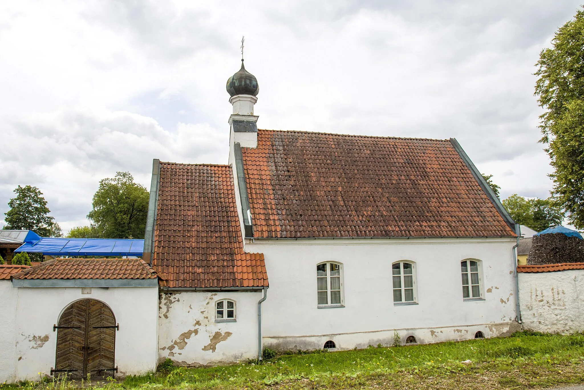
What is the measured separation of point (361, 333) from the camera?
12656 millimetres

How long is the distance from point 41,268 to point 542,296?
1625cm

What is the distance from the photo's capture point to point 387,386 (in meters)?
7.86

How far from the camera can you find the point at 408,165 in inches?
647

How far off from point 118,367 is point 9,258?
87.8 ft

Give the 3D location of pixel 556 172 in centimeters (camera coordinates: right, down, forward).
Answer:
(1288, -110, 1884)

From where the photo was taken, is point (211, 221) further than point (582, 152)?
No

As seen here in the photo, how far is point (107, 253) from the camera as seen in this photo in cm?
2414

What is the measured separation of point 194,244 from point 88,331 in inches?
145

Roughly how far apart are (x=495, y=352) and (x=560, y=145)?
39.5 ft

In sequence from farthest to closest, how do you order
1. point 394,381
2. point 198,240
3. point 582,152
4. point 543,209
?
point 543,209 > point 582,152 > point 198,240 > point 394,381

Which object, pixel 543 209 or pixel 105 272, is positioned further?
pixel 543 209

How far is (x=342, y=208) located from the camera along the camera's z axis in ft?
45.0

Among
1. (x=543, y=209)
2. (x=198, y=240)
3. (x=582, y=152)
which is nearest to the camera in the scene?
(x=198, y=240)

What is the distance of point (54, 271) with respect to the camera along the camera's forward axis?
33.4 feet

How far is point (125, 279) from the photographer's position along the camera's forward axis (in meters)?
10.2

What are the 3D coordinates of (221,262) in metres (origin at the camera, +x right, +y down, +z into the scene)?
(-2.15, 2.07, 11.87)

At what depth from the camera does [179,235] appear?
1242 cm

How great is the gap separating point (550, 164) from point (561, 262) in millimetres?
5085

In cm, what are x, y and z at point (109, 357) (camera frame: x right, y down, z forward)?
(-469, 418, 995)

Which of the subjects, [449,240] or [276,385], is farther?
[449,240]

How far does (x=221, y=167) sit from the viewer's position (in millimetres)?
15797

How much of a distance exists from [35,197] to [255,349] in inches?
1926
